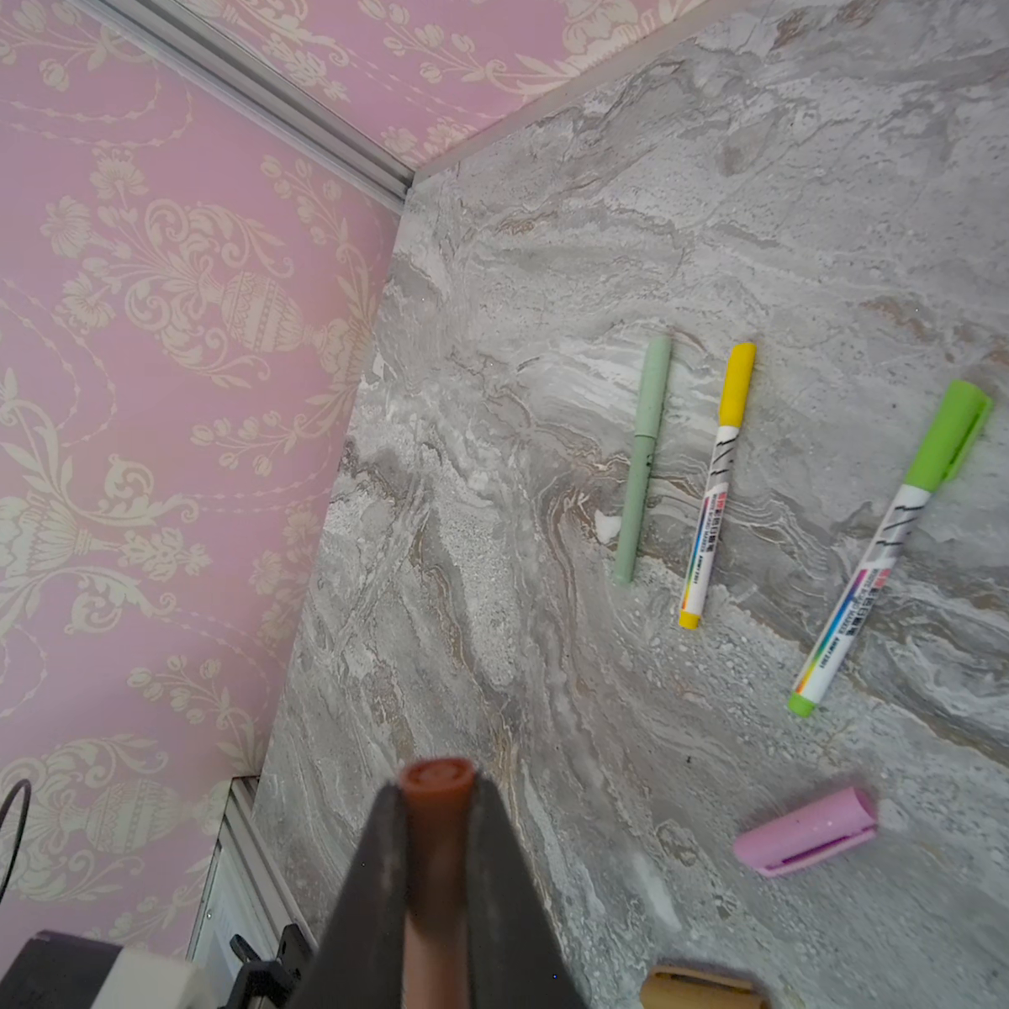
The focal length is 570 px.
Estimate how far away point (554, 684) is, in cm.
35.6
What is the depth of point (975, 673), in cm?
20.9
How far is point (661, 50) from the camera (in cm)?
39.8
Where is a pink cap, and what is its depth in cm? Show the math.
Location: (833, 825)
Endpoints: (745, 863), (873, 806)
Size in the image = √((873 - 745)² + (863 - 806)²) = 140 px
Physical size ≈ 5.7 cm
Depth = focal length · physical size / size in the image = 570 · 5.7 / 140 = 23.2 cm
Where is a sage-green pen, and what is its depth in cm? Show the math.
Location: (654, 372)
Endpoints: (621, 584), (661, 335)
Size in the image = √((661 - 621)² + (584 - 335)²) = 252 px
Physical size ≈ 13.9 cm
Depth = focal length · physical size / size in the image = 570 · 13.9 / 252 = 31.4 cm
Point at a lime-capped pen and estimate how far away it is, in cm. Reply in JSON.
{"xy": [962, 414], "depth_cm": 22.0}
